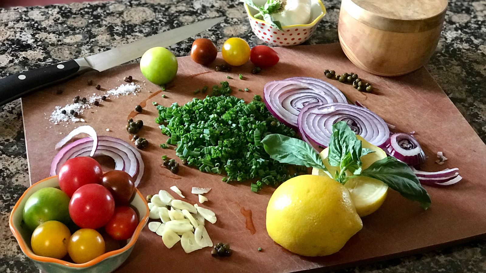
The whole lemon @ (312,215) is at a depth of 49 cm.
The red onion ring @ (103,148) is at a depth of 60 cm.
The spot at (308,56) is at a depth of 74 cm.
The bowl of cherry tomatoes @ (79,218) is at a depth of 47 cm.
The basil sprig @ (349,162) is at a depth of 52 cm.
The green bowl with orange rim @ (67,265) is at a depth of 46 cm.
